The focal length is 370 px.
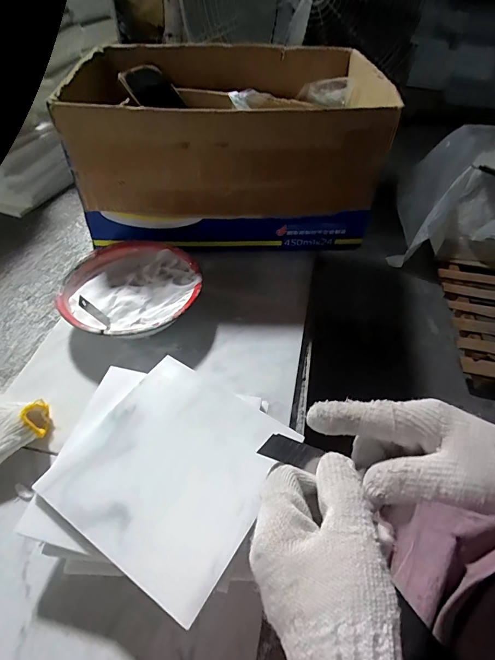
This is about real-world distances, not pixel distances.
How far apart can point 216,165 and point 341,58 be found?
12.78 inches

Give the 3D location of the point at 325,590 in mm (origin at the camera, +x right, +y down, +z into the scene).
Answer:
(38, 126, 180)

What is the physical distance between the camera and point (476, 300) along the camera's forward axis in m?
1.412

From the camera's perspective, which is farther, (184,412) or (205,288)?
(205,288)

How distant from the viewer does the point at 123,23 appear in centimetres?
195.6

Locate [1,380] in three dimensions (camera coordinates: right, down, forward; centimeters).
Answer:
(-27.9, 5.7, 42.5)

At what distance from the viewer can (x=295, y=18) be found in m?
1.107

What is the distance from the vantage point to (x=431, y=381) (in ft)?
4.748

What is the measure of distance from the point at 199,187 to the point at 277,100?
0.932ft

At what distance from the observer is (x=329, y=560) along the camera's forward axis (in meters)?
0.189

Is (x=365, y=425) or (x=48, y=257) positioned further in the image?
(x=48, y=257)

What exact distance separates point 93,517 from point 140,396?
0.102 meters

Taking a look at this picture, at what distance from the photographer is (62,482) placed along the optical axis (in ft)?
0.933

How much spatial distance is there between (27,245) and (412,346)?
137.6cm

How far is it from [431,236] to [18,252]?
1.382 metres

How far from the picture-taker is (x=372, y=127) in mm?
438

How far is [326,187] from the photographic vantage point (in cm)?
49.2

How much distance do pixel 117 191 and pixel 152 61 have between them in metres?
0.281

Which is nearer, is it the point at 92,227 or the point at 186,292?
the point at 186,292

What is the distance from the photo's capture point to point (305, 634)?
17.6cm

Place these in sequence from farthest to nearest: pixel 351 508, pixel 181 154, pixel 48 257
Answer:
pixel 48 257 > pixel 181 154 > pixel 351 508

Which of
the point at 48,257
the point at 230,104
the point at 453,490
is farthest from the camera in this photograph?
the point at 230,104

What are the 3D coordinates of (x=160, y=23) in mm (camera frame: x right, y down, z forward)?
(-479, -1682, 2053)
